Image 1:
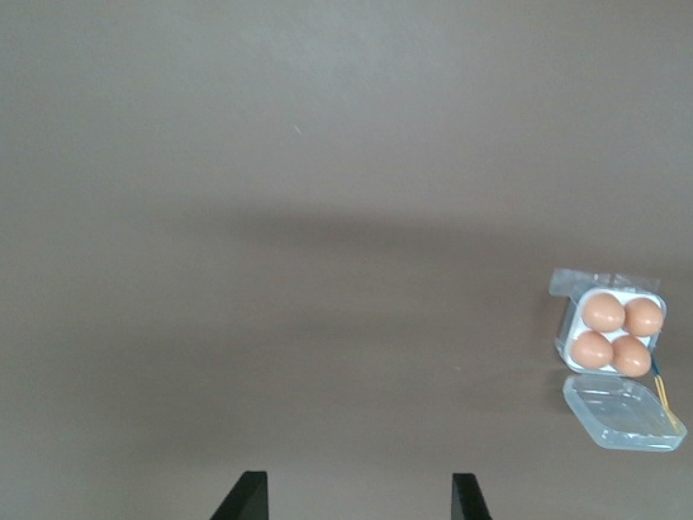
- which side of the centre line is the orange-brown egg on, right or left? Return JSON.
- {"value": "right"}
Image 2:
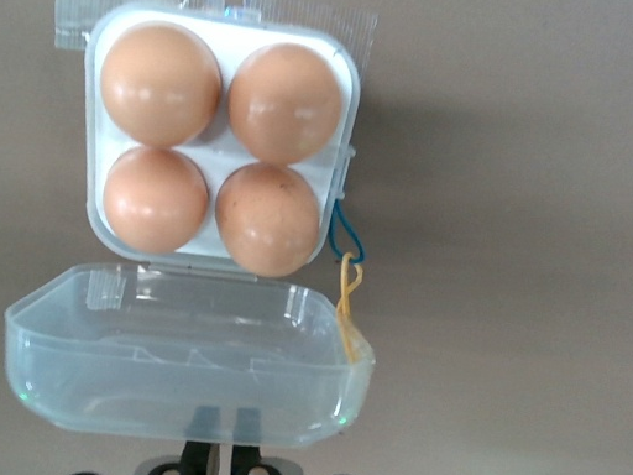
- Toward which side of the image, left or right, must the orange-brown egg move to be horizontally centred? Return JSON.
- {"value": "right"}
